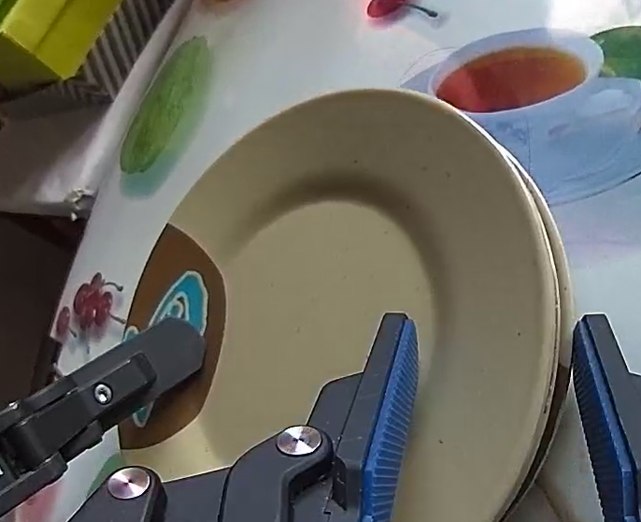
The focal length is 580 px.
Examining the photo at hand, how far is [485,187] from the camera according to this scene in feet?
0.407

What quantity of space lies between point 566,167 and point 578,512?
9.1 cm

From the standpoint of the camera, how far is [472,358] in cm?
11.8

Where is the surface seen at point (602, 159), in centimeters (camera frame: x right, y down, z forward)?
(7.5, -2.7, 13.8)

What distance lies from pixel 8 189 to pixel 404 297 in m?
0.540

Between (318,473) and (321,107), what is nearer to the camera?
(318,473)

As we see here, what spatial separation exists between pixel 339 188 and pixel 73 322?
8.62 inches

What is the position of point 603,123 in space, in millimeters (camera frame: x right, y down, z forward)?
(77, -38, 142)

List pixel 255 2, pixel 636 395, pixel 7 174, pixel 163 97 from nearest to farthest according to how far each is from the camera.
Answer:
pixel 636 395 < pixel 255 2 < pixel 163 97 < pixel 7 174

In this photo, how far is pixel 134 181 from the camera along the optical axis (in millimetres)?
314

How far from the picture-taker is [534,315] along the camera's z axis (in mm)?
108

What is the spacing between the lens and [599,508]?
11.1 cm

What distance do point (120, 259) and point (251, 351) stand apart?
0.155 metres

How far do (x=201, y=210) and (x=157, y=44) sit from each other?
0.274 meters

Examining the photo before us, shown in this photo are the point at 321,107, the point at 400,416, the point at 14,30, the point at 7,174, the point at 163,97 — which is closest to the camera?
the point at 400,416

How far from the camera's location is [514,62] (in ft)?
0.559

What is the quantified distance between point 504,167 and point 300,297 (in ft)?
0.229

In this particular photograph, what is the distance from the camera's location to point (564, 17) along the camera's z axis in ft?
0.534

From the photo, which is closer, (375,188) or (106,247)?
(375,188)

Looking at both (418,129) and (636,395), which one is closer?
(636,395)

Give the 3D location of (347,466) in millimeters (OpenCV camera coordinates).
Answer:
(2, 29, 80)

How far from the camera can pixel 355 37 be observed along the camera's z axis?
23.0 cm

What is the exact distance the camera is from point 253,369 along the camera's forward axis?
16.6cm
